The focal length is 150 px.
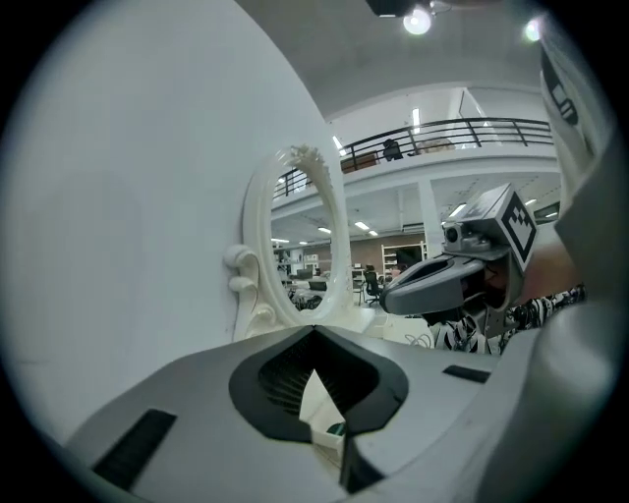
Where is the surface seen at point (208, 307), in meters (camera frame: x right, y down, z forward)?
(-0.209, 0.110, 0.248)

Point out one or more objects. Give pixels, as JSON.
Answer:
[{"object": "mirror", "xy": [305, 246]}]

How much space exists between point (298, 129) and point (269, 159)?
370 millimetres

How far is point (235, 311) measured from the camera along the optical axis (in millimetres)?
295

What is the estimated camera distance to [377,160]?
285.4cm

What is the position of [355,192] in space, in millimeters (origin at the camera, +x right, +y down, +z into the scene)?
(845, -1265, 2917)

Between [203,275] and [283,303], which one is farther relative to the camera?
[283,303]

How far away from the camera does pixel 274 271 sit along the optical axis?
343mm

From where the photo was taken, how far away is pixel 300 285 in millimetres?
3956

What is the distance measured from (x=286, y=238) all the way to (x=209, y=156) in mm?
4740

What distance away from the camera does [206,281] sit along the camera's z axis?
253 millimetres

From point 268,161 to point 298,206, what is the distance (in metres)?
3.433

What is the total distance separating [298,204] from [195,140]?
3.574 metres

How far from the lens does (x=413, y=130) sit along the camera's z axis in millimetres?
2389

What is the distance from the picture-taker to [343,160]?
310.9 centimetres

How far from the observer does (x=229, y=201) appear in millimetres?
306

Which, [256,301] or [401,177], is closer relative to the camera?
[256,301]
